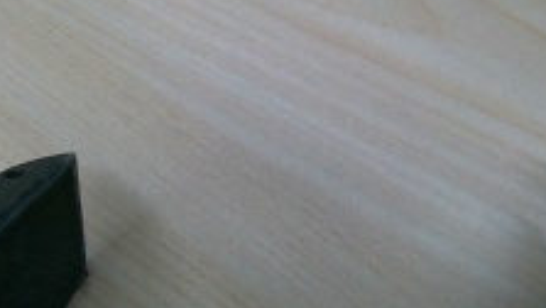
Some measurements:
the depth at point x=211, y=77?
Around 12cm.
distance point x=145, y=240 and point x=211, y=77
It comes to 4cm.
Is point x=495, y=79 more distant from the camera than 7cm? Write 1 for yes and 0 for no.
1
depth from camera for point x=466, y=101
About 11cm from the camera.
